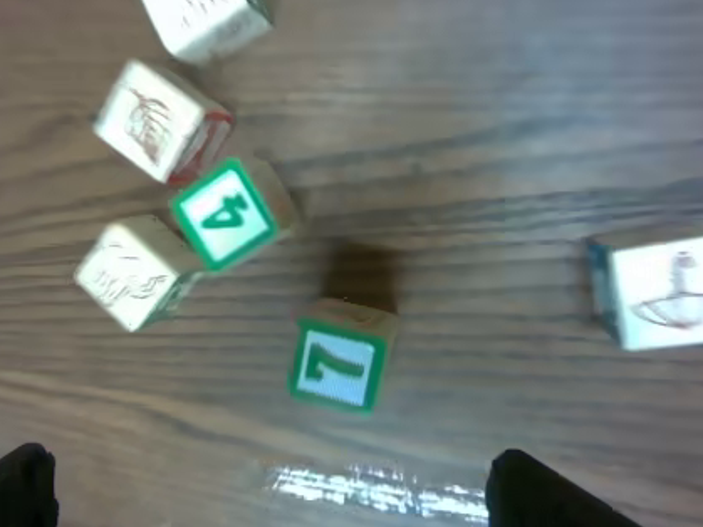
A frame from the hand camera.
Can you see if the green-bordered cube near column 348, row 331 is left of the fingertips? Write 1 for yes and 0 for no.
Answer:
0
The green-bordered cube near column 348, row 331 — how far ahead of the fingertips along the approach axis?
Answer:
~8.0cm
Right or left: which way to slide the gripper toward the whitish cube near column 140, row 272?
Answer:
left
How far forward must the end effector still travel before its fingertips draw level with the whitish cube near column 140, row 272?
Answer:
~10.4cm
